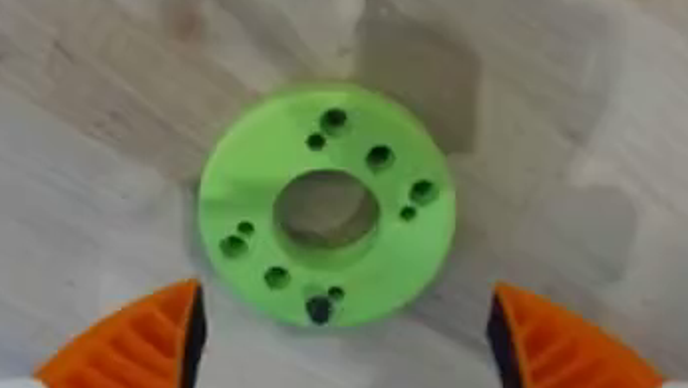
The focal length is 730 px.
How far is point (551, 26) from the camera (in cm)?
23.6
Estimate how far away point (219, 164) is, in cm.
23.5
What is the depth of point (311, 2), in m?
0.231
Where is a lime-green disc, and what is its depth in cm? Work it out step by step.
Location: (331, 126)
Opposite edges: (199, 204), (454, 204)
Apparent size = 454 − 199 = 255 px
Real size ≈ 8.4 cm
Depth = focal length × real size ÷ apparent size = 730 × 8.4 ÷ 255 = 24.0 cm
